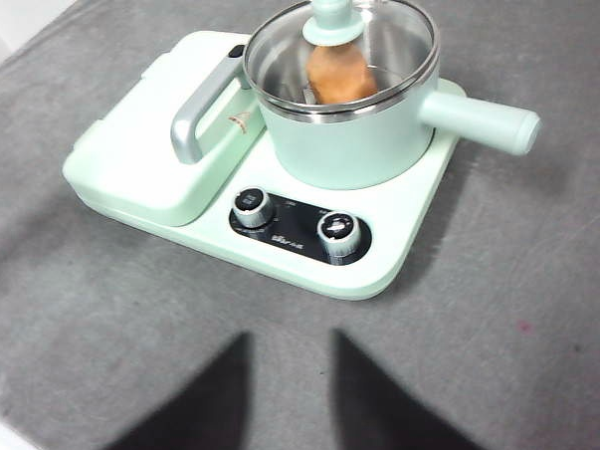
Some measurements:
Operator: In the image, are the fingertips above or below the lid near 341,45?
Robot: Below.
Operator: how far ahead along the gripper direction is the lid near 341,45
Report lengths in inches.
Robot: Approximately 11.0 in.
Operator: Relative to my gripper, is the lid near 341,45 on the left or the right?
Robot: Right.
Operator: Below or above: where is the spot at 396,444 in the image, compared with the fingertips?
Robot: Below.
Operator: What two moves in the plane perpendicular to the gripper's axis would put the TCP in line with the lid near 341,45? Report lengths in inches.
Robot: 1.6 in to the right, then 3.3 in up.
